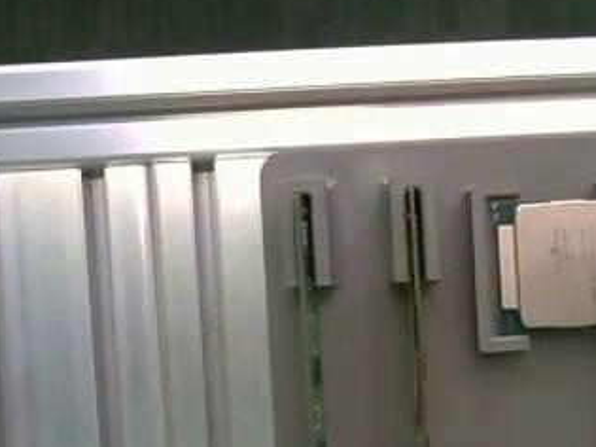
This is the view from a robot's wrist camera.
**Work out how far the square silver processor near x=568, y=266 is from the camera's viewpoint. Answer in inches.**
9.7

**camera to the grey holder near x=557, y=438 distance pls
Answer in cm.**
25.3

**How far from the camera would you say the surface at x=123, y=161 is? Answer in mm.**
286

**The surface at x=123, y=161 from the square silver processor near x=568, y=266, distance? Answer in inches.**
6.5

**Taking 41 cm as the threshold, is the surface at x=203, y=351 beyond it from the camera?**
no

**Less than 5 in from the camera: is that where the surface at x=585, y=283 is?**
no

